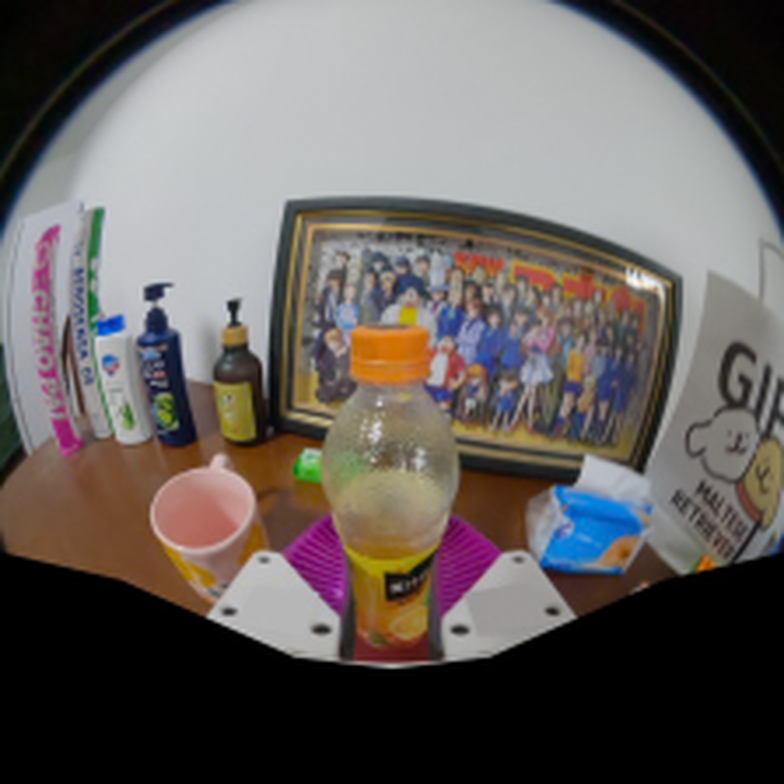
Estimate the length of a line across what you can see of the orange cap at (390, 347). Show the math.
True size ≈ 1.6 cm
Opposite edges: (390, 327), (390, 383)
Apparent size = 383 - 327 = 56 px
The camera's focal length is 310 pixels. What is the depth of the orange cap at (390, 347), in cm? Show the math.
Depth = focal length × true size / apparent size = 310 × 1.6 / 56 = 8.9 cm
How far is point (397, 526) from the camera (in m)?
0.089
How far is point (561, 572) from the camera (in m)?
0.247
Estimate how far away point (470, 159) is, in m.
0.359
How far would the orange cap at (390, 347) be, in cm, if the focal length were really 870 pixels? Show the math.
Depth = focal length × true size / apparent size = 870 × 1.6 / 56 = 24.9 cm
